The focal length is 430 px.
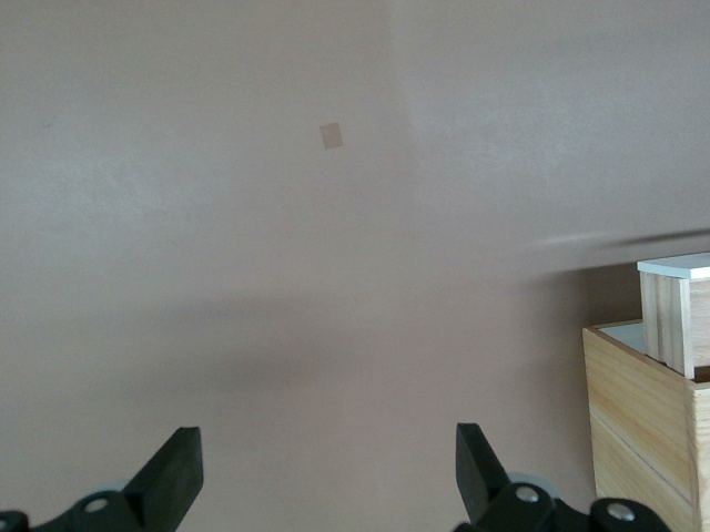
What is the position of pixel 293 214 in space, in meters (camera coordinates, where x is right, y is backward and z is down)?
(-0.085, -0.563, -0.074)

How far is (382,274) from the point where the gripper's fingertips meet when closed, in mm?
411

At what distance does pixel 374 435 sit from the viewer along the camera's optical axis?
60.3 cm

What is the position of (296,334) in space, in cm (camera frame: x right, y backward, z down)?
(-8.4, -58.7, 8.6)

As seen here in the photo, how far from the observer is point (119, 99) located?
55.1 cm

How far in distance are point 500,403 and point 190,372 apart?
0.434 meters

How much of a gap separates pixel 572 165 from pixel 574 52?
0.441 feet

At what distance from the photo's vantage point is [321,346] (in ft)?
1.928

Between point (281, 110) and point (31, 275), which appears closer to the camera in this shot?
point (281, 110)

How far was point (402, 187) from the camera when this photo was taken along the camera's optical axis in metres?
0.551

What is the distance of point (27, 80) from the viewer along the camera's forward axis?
21.79 inches

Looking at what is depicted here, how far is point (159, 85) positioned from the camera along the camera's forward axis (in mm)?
546

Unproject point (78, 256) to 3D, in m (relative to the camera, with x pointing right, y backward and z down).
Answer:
(-0.385, -0.585, -0.020)

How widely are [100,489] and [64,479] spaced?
0.183 feet

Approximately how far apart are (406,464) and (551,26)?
0.601 m

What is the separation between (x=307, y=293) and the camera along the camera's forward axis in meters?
0.578

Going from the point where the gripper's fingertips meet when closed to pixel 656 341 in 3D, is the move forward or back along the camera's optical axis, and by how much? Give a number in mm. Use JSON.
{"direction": "forward", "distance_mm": 265}

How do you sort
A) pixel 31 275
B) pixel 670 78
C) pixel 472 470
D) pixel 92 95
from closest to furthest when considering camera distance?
pixel 472 470 → pixel 670 78 → pixel 92 95 → pixel 31 275

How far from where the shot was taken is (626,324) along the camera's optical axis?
0.554m

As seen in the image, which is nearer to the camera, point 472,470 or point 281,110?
point 472,470

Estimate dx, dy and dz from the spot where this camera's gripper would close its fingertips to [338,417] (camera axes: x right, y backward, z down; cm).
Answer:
(-1.7, -43.7, 14.3)

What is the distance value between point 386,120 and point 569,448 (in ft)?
1.668

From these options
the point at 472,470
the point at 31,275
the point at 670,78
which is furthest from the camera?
the point at 31,275

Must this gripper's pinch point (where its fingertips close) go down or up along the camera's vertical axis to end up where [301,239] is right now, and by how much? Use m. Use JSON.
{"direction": "up", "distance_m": 0.103}

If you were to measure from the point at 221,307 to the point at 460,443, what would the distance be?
498 mm

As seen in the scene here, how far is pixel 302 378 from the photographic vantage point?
596 millimetres
